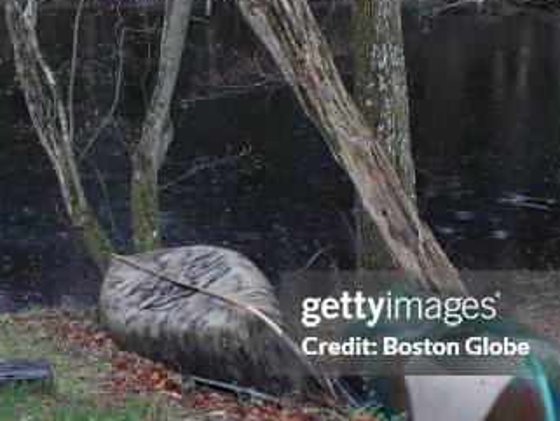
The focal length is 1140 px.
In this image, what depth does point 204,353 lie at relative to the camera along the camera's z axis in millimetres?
8629

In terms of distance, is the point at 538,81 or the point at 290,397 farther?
the point at 538,81

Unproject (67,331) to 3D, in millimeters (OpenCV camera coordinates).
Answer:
(-2317, 1314, 12279)

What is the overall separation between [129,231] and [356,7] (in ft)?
28.1

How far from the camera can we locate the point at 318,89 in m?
9.01

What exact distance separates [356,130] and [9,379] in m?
3.23

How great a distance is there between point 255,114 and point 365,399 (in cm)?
1826

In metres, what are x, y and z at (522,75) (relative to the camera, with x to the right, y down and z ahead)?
(5.65, -3.14, 27.19)

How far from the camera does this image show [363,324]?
746 cm

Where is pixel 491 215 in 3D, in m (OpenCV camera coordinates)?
(3.31, 0.08, 18.28)

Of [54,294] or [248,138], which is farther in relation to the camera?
[248,138]

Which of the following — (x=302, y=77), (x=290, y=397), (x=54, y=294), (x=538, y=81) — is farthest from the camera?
(x=538, y=81)

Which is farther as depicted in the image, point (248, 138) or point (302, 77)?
point (248, 138)

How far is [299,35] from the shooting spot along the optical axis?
9.18m

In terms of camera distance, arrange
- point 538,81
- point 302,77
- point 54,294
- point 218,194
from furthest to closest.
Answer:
point 538,81, point 218,194, point 54,294, point 302,77

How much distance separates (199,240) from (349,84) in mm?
8361

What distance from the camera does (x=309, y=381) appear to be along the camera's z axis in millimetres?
7670

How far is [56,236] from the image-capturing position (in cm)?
1833

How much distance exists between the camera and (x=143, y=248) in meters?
14.0

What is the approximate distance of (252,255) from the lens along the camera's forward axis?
55.5 ft

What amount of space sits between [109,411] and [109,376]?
2022mm

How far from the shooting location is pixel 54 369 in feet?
31.0

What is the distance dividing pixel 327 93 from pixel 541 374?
3785 millimetres
